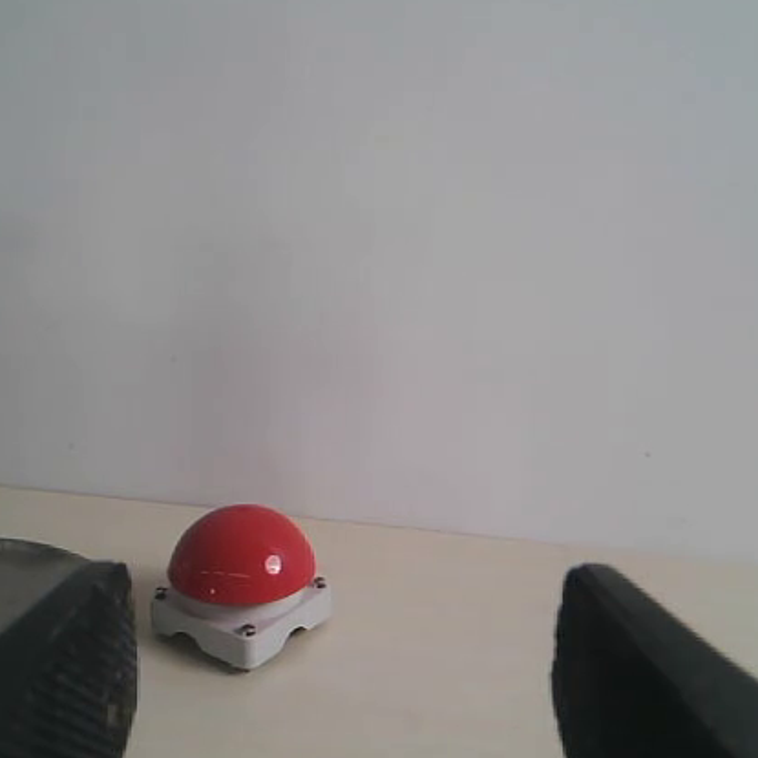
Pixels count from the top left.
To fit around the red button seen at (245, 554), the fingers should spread 0.085 meters.
